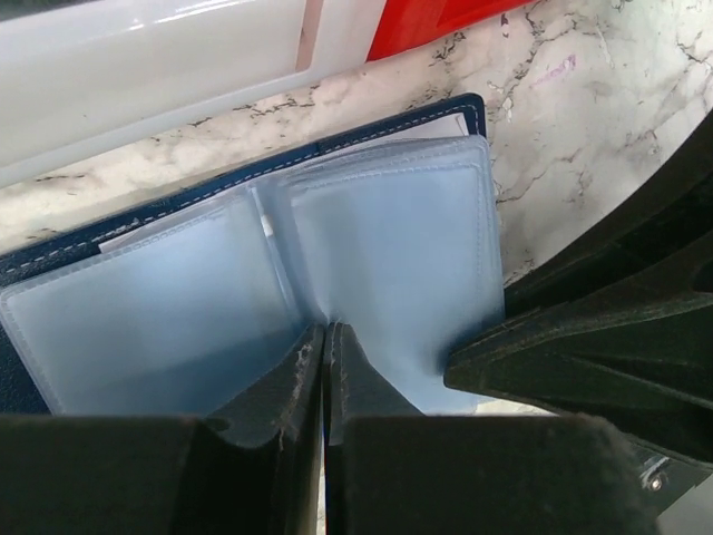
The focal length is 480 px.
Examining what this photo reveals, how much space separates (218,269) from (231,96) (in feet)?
0.16

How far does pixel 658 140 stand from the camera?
22.7 cm

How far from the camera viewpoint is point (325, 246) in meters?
0.13

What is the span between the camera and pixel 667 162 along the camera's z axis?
0.420ft

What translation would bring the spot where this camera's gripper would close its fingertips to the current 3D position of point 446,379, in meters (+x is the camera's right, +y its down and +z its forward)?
(0.037, 0.015, 0.006)

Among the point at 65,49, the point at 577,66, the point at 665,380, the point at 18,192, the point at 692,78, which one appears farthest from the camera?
the point at 692,78

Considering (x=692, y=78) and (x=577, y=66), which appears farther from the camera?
(x=692, y=78)

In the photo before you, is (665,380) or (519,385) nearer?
(665,380)

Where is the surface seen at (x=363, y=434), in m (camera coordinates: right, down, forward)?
(0.001, 0.012, 0.034)

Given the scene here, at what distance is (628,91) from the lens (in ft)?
0.68

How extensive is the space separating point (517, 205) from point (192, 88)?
0.14 meters

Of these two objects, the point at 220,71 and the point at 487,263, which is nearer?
the point at 220,71

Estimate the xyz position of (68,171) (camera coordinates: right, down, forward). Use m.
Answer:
(-0.066, -0.022, 0.110)

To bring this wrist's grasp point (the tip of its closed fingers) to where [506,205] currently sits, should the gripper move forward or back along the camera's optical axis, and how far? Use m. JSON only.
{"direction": "forward", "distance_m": 0.037}

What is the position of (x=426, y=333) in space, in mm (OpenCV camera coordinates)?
(22, 21, 152)

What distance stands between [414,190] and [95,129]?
3.11 inches

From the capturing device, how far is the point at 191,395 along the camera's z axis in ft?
0.43

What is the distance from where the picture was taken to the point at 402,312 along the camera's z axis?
14.6 centimetres

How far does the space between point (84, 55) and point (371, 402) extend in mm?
71

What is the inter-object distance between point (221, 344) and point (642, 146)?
0.679ft

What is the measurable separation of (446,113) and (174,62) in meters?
0.10

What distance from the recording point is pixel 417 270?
14.1 centimetres

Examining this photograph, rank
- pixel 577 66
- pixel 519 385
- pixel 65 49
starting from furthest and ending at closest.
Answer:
pixel 577 66 > pixel 519 385 > pixel 65 49

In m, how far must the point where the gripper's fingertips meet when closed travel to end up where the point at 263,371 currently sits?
0.02

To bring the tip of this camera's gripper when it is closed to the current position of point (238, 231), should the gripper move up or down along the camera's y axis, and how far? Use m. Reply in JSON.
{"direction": "up", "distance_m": 0.030}

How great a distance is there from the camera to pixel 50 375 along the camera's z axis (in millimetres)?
116

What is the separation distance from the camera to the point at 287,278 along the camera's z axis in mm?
134
